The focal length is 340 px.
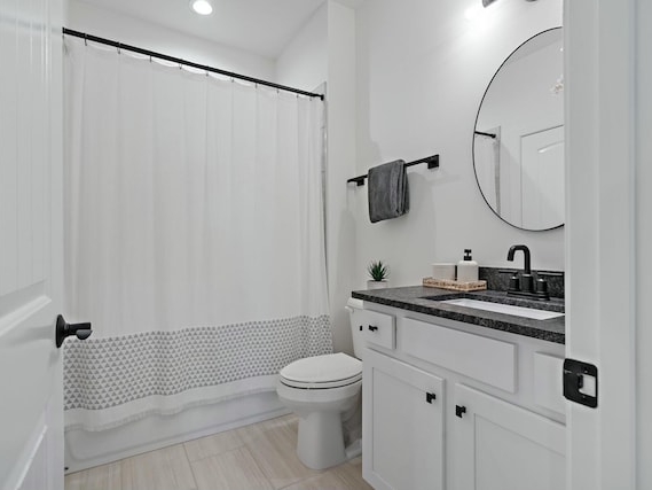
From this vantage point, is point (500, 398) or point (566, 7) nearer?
point (566, 7)

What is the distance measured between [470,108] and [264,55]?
6.97 feet

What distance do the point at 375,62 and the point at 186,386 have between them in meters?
2.35

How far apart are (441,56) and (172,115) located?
5.00 ft

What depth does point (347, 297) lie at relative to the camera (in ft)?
8.14

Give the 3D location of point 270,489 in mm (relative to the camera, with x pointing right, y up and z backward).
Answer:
(-258, -1138, -1599)

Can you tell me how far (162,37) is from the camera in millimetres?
2628

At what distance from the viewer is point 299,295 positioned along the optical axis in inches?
92.0

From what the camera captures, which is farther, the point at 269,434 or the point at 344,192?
the point at 344,192

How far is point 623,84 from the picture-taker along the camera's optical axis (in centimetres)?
44

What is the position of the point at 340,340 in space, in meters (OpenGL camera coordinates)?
(0.10, -0.68, -2.45)

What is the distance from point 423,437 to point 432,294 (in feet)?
1.79

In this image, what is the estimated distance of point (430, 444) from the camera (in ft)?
3.95

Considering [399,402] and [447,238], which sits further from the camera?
[447,238]

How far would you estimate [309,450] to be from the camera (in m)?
1.77

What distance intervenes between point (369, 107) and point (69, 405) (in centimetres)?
244

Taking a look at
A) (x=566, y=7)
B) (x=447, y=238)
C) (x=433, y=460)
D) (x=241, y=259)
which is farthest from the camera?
(x=241, y=259)

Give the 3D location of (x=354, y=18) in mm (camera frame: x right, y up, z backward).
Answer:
(202, 1612, -2467)

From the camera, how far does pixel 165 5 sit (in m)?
2.38

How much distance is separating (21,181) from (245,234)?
174cm

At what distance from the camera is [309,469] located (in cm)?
175

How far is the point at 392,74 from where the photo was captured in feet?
7.06

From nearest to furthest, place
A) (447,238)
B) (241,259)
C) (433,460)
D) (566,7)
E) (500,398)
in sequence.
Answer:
(566,7)
(500,398)
(433,460)
(447,238)
(241,259)
